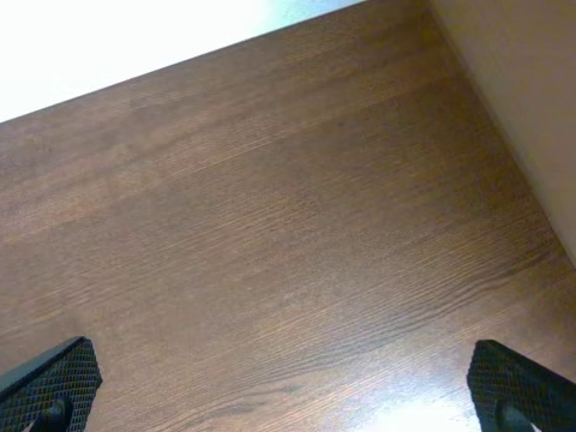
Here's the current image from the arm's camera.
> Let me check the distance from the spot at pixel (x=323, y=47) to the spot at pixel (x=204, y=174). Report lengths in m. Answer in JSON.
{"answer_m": 0.237}
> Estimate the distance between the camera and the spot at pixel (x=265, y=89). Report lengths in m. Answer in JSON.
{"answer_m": 0.501}
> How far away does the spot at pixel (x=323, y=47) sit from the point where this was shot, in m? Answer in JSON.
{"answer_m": 0.523}
